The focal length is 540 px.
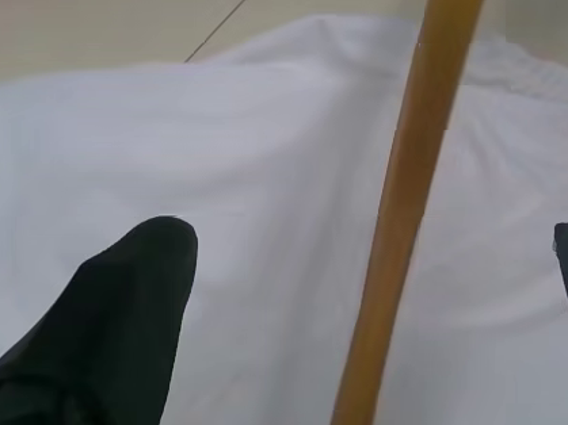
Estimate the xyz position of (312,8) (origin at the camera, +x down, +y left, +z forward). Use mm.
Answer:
(-147, -20, 382)

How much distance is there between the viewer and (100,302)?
0.237ft

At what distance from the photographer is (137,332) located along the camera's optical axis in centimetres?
7.5

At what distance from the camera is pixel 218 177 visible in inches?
11.23

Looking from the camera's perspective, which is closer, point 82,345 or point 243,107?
point 82,345

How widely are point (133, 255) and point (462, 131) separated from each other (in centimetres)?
23.8

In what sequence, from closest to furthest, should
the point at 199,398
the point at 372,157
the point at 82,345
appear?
the point at 82,345 < the point at 199,398 < the point at 372,157

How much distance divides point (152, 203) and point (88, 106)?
0.279 feet

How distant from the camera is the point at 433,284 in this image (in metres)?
0.239

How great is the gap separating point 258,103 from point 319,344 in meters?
0.145

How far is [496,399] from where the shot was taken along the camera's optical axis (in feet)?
0.687

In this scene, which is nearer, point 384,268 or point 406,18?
point 384,268

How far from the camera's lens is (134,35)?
14.84 inches

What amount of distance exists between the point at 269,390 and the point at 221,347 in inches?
1.12

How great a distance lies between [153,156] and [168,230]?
209 mm

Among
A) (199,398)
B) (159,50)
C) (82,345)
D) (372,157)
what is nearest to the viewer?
(82,345)

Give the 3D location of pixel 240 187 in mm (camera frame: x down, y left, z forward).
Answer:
(-13, 22, 280)

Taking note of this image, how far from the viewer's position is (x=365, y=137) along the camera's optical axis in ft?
0.947

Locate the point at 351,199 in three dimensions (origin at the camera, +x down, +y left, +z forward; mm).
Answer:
(-6, -34, 267)

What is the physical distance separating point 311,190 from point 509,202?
9.9cm

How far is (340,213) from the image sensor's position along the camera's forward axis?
263 millimetres

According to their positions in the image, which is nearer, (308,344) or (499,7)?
(308,344)

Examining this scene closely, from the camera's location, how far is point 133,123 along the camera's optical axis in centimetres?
31.0
